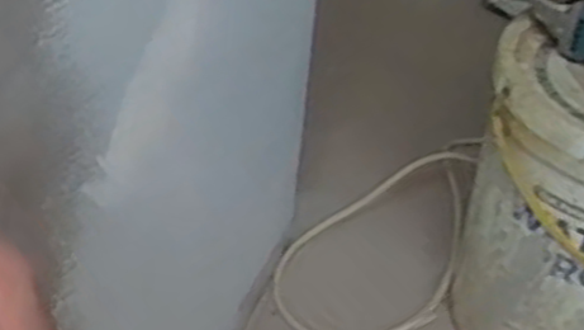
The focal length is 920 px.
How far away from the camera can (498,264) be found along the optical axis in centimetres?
98.6

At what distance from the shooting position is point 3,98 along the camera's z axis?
482 mm

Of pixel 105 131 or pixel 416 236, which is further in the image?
pixel 416 236

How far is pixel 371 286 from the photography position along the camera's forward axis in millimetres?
1310

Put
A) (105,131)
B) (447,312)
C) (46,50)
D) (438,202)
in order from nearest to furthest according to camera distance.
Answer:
(46,50) < (105,131) < (447,312) < (438,202)

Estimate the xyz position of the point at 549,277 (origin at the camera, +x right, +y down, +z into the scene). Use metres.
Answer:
(0.265, 0.115, 0.942)

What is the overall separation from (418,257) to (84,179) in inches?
30.01

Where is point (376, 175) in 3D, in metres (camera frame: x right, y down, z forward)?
(0.122, 0.016, 1.328)

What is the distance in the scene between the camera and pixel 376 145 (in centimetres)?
132.0

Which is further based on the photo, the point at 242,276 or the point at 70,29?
the point at 242,276

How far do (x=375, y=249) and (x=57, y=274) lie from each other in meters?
0.769

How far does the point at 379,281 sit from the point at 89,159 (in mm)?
781

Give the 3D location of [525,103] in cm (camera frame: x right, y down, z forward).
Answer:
(22.4, -5.9, 88.3)

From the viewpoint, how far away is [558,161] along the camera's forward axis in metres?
0.860

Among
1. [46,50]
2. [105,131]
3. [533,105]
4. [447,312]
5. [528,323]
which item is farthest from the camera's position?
[447,312]

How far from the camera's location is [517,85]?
2.939ft

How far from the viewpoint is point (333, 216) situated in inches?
51.98

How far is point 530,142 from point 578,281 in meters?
0.162

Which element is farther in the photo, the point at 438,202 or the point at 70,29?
the point at 438,202

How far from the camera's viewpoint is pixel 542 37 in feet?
3.120

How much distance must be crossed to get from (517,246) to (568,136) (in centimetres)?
14.9

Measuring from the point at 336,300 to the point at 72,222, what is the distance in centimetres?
78.5

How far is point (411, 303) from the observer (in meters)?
1.292
